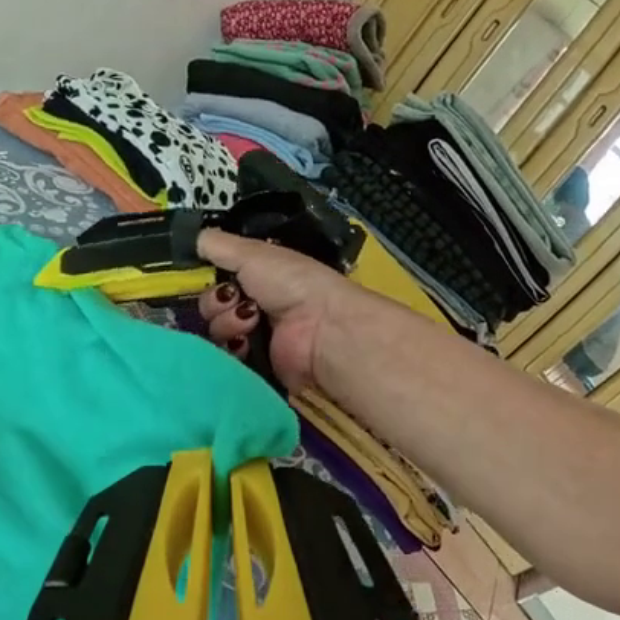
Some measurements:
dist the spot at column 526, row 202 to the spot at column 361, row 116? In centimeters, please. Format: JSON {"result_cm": 47.9}
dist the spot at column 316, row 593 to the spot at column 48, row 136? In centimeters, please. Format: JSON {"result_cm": 79.7}
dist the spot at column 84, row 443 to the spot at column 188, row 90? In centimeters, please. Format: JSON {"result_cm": 104.6}
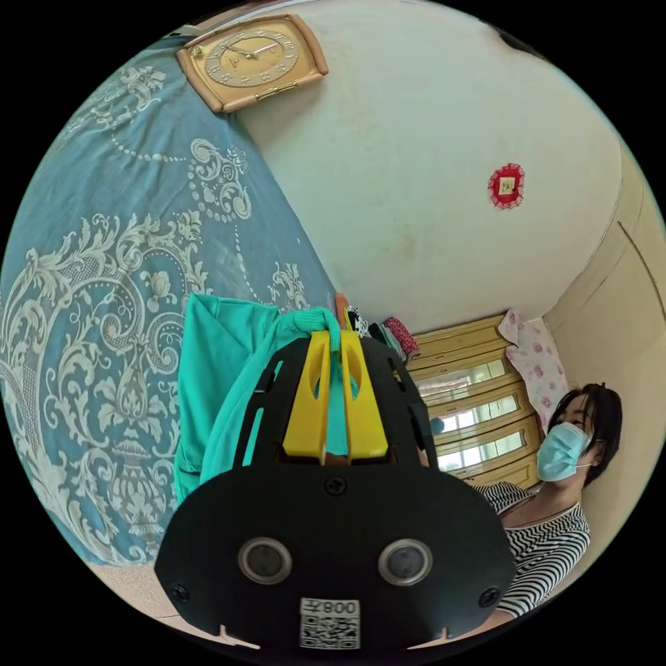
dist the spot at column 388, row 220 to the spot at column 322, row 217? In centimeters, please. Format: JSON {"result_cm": 33.6}
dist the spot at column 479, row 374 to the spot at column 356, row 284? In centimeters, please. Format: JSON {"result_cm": 157.8}
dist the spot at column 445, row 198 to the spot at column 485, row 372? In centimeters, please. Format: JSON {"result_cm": 172.8}
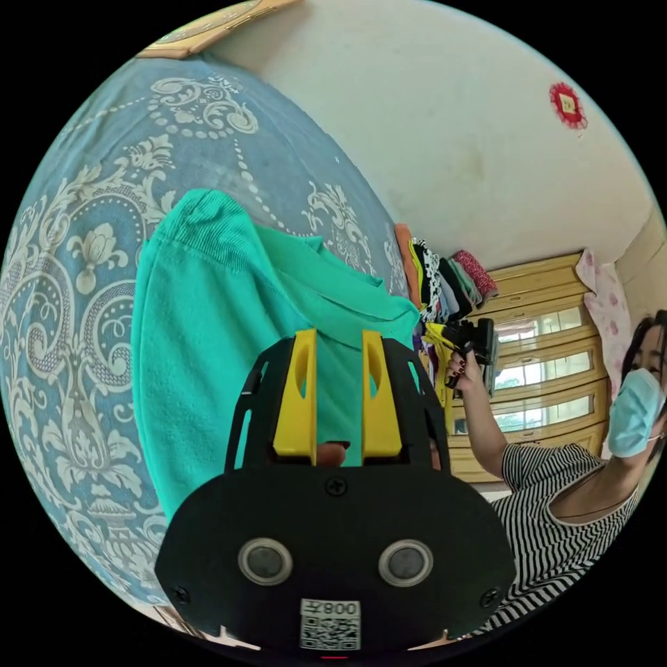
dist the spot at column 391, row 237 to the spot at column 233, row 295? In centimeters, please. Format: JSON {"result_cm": 83.0}
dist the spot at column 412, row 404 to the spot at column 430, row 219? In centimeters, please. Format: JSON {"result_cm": 123.7}
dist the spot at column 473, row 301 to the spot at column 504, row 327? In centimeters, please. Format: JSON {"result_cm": 62.5}
